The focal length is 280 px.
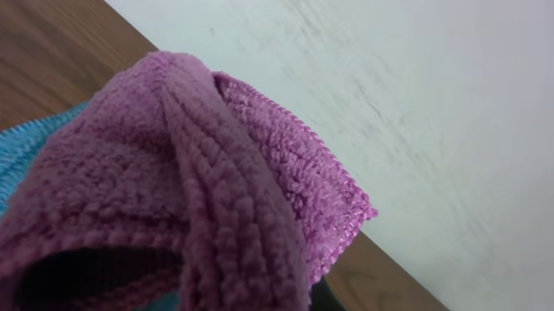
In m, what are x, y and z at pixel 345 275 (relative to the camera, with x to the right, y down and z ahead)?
(0.097, 0.176, 0.411)

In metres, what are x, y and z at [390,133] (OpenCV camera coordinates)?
(0.162, -0.033, 0.410)

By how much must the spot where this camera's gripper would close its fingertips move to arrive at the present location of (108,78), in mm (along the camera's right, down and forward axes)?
(-167, -110, 178)

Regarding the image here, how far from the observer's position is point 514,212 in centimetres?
45.5

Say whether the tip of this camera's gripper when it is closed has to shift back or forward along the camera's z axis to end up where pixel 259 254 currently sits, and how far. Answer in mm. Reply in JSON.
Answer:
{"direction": "back", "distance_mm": 36}

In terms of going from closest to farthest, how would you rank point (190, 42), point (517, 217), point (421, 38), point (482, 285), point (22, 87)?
point (22, 87), point (421, 38), point (190, 42), point (517, 217), point (482, 285)

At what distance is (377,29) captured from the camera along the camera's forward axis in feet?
1.10

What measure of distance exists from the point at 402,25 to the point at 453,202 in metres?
0.31

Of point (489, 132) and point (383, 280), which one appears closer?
point (489, 132)

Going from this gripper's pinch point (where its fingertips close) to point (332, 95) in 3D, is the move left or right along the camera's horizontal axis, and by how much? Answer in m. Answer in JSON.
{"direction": "right", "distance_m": 0.075}

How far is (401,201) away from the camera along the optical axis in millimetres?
481

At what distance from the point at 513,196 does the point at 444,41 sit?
286 mm

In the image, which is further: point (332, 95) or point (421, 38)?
point (332, 95)

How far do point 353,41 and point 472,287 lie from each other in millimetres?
583

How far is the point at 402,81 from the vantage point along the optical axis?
36.5 centimetres

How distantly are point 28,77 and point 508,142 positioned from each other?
549 millimetres

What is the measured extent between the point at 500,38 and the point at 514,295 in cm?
56.2

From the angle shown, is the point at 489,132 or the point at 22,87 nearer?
the point at 22,87

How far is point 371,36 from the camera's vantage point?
0.34 metres

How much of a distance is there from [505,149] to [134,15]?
525 mm

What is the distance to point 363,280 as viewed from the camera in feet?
1.44

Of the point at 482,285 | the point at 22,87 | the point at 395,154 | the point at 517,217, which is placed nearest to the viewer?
the point at 22,87

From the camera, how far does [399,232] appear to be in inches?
20.72

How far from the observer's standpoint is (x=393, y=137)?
41.3cm

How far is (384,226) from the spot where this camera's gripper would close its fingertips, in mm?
481

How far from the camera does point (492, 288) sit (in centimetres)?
58.5

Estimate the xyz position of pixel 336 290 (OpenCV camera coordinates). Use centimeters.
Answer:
(7.6, 18.3, 37.8)
